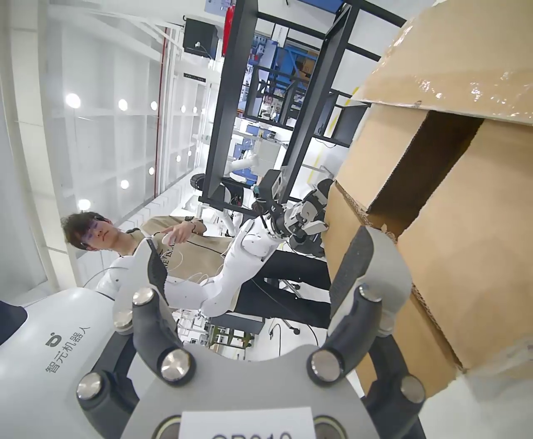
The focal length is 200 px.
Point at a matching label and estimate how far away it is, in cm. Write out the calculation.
Position in the image: (247, 424)
Edges: (180, 422), (313, 422)
Span in pixels = 313 - 180 = 133 px
True span ≈ 3.1 cm
Distance = focal length · true span / span in pixels = 200 · 3.1 / 133 = 4.7 cm
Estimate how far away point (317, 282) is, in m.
1.001
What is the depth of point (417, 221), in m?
0.165
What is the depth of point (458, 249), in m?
0.126
